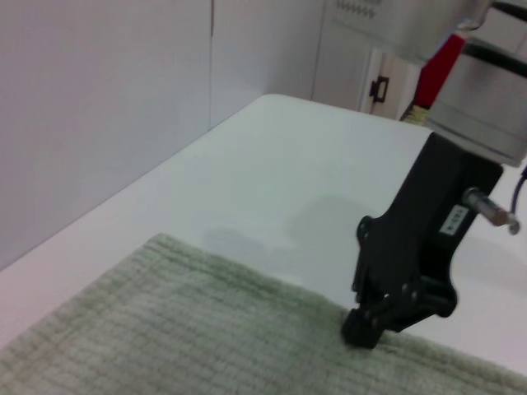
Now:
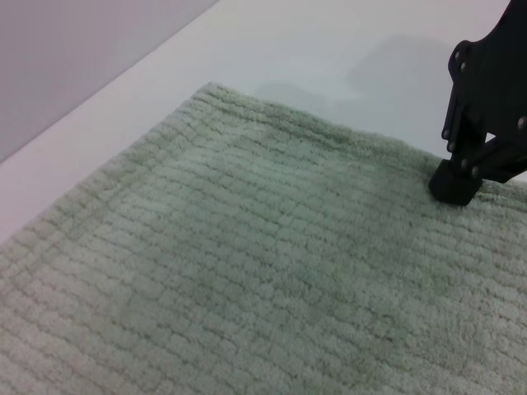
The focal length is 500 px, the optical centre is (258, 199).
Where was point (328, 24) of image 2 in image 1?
[265, 186]
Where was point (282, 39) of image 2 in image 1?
[225, 197]
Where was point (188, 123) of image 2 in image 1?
[137, 270]
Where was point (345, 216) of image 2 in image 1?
[272, 364]
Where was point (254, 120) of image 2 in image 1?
[197, 269]
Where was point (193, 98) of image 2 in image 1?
[144, 247]
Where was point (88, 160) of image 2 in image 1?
[41, 302]
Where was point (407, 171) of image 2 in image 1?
[326, 323]
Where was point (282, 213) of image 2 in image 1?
[217, 359]
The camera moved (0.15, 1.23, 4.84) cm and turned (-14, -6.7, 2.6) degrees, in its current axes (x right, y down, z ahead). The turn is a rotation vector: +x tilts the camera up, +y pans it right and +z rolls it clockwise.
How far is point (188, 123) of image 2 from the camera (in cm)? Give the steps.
Same point in image 1: (137, 270)
Lens distortion: small
Without the rotation = (137, 270) rotated by (14, 6.7, -2.6) degrees = (199, 151)
Parallax in y = 151 - 123 = 28 px
Pixels from centre = 151 - 199 = -48 px
Depth = (focal length * move down - pixels from centre * move ahead) / parallax = (500 * 1.23 - (-48) * 4.84) / 28 = (615 - (-232.32)) / 28 = 847.32 / 28 = 30.3 cm
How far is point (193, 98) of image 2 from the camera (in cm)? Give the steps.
Same point in image 1: (144, 247)
Lens distortion: small
Without the rotation = (144, 247) rotated by (14, 6.7, -2.6) degrees = (203, 128)
Parallax in y = 128 - 98 = 30 px
Pixels from centre = 128 - 199 = -71 px
Depth = (focal length * move down - pixels from centre * move ahead) / parallax = (500 * 1.23 - (-71) * 4.84) / 30 = (615 - (-343.64)) / 30 = 958.64 / 30 = 32.0 cm
